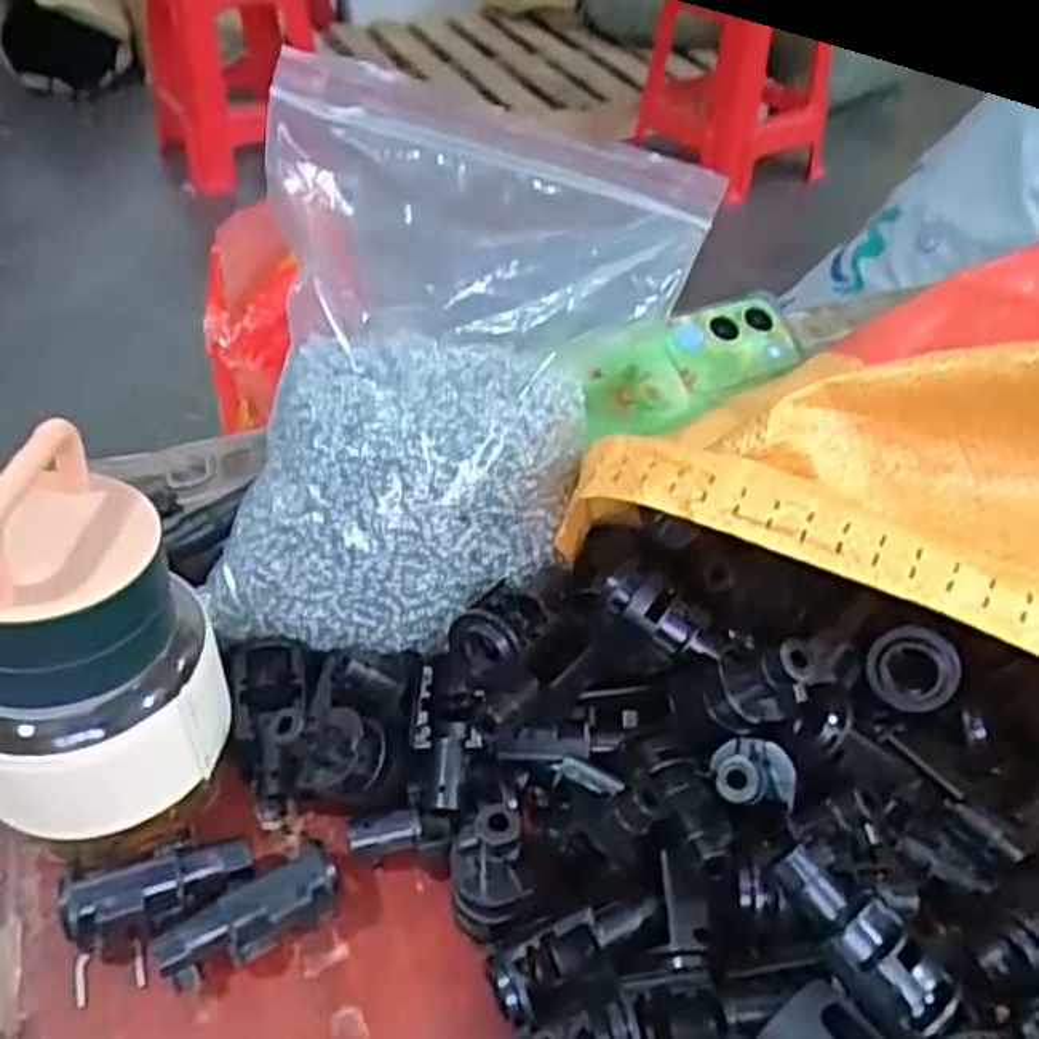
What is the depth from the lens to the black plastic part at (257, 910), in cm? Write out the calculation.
Edges: (158, 971), (336, 867)
Physical span across the view ≈ 6.1 cm
Span in the image = sqrt((336 - 158)^2 + (971 - 867)^2) = 206 px
Focal length ≈ 940 px
Distance = focal length * physical span / span in the image = 940 * 6.1 / 206 = 27.8 cm
